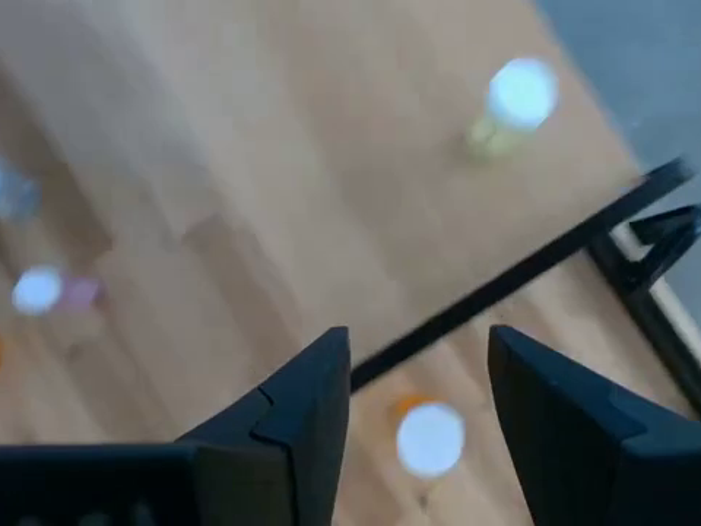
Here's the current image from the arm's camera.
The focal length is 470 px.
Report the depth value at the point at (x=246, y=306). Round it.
0.39 meters
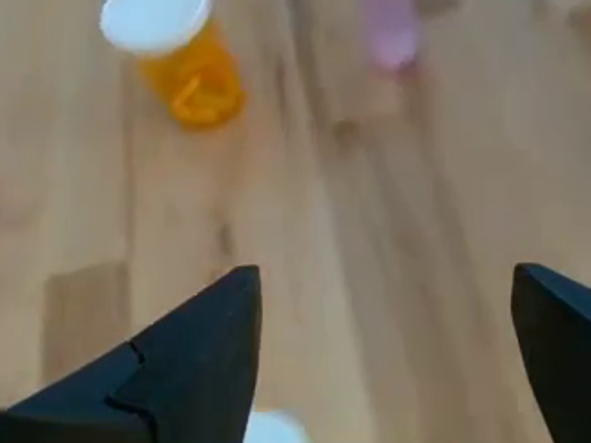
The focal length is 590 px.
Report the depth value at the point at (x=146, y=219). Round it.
0.28 meters
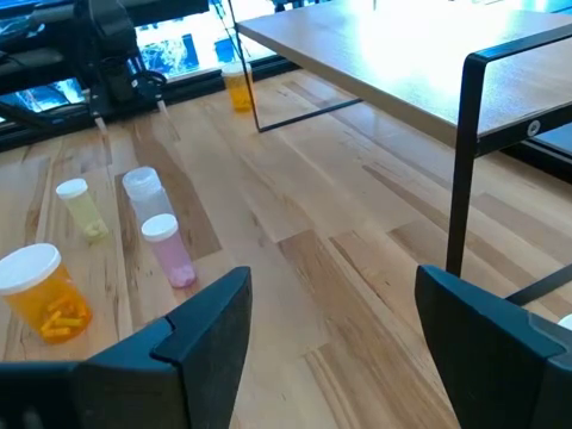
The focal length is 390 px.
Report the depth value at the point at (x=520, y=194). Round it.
0.36 meters
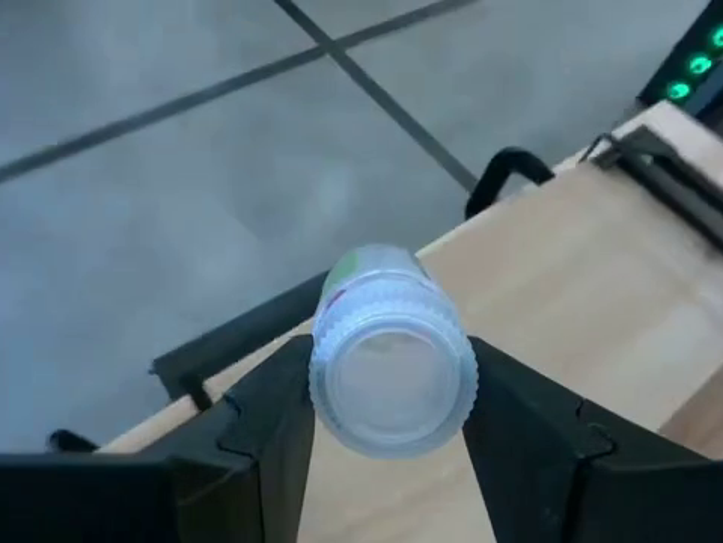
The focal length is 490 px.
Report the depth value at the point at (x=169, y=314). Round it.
1.32 meters
